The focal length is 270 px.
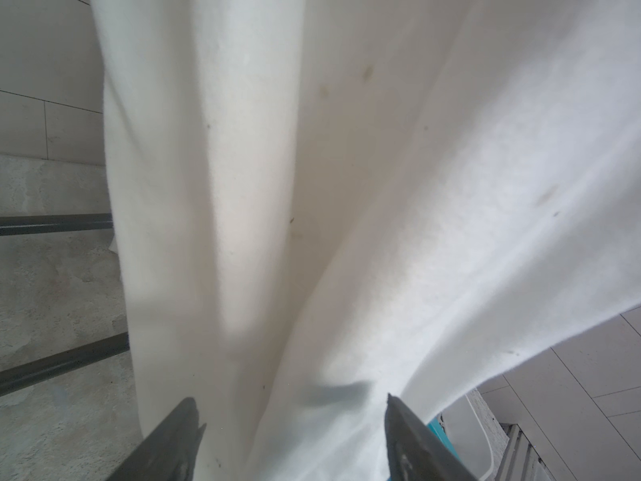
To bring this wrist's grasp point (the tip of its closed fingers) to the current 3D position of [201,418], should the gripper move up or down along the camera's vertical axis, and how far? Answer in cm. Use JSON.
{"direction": "down", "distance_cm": 2.2}

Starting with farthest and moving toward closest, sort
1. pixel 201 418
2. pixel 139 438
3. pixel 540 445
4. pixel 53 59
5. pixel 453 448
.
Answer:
pixel 540 445 > pixel 453 448 > pixel 53 59 > pixel 139 438 > pixel 201 418

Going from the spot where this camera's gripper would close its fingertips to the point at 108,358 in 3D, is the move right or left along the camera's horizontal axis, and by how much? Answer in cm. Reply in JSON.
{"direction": "left", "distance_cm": 21.6}

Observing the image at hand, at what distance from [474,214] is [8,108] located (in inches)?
19.96

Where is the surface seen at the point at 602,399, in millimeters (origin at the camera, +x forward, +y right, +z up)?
(620, 592, -314)

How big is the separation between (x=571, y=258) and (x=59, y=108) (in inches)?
20.40

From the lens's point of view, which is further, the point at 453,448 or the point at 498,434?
the point at 498,434

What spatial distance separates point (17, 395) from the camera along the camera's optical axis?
0.670ft

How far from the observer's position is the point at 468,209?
6.5 cm

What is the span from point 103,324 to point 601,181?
0.381 meters

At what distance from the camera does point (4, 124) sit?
0.307 m

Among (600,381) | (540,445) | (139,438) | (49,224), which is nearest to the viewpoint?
(139,438)

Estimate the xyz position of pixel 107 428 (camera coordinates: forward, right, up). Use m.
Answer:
(0.229, -0.204, -0.168)

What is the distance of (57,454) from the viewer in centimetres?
20.0

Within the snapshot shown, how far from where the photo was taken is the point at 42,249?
10.84 inches

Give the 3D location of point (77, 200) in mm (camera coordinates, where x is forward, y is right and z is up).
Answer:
(332, -327, 51)

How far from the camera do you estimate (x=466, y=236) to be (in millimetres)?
68

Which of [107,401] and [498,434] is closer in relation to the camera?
[107,401]

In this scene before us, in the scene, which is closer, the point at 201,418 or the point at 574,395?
the point at 201,418

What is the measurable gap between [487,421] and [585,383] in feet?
0.714

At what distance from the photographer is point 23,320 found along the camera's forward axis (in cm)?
23.3

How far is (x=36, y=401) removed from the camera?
20.9 centimetres

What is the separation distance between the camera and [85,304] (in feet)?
0.896

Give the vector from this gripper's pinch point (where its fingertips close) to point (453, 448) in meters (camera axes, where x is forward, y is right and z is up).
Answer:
(0.414, 0.253, -0.304)

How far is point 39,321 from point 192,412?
29.0 centimetres

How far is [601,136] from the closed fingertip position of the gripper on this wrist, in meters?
0.104
